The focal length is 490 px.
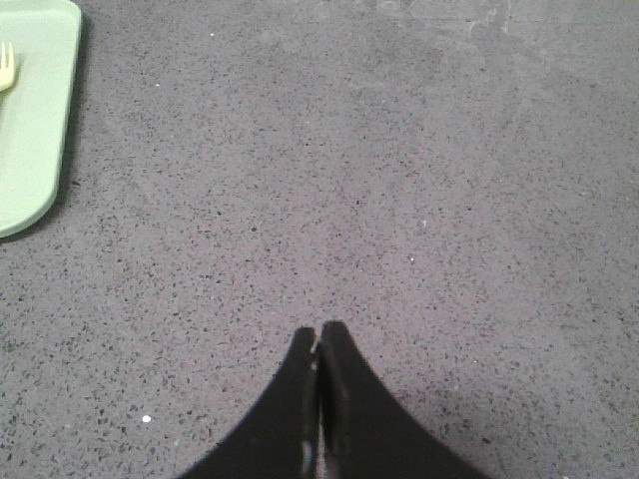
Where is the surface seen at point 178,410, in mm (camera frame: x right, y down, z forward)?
(-69, 91, 248)

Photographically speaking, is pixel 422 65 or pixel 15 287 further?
pixel 422 65

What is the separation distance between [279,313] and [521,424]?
14.0 centimetres

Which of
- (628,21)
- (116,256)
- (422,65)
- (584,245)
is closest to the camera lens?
(116,256)

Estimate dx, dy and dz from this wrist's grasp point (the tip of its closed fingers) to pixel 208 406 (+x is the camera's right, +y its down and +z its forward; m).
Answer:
(-0.058, 0.058, 0.133)

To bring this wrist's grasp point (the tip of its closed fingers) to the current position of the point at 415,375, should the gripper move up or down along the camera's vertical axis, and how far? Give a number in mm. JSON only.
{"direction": "down", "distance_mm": 48}

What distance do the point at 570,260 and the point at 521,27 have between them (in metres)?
0.28

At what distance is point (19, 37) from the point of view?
42.1 cm

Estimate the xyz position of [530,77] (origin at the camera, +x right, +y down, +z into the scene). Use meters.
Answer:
(0.189, -0.133, 0.438)

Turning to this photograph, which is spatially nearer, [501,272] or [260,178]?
[501,272]

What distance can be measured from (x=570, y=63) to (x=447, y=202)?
225 millimetres

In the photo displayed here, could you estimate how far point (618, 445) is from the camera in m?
0.25

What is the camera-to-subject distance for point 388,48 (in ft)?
1.48

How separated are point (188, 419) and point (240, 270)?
0.09 m

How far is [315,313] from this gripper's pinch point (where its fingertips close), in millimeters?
169

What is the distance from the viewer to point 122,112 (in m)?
0.38

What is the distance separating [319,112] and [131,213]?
16.5 centimetres

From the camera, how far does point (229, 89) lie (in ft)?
1.32

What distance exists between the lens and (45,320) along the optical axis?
0.27 m

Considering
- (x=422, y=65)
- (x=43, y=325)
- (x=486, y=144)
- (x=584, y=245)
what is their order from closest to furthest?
(x=43, y=325)
(x=584, y=245)
(x=486, y=144)
(x=422, y=65)

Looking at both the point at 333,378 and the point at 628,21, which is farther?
the point at 628,21

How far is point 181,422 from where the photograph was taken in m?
0.24

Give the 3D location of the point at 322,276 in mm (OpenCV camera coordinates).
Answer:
(4, 30, 300)

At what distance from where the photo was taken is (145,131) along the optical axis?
0.37 meters

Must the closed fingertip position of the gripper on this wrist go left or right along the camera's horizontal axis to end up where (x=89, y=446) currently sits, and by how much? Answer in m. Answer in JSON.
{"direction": "left", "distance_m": 0.111}

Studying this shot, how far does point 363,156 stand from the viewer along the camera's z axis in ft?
1.20

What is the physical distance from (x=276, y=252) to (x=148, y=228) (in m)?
0.08
